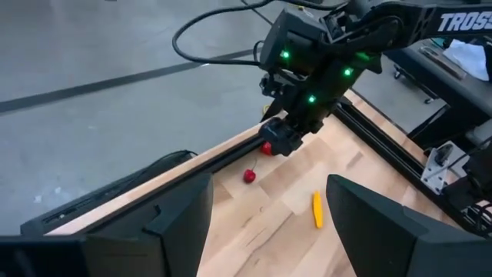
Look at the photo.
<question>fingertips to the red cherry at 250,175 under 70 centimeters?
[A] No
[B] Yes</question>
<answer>[B]</answer>
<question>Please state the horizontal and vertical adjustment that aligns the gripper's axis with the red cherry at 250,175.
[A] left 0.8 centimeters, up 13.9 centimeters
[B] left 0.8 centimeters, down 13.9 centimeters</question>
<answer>[B]</answer>
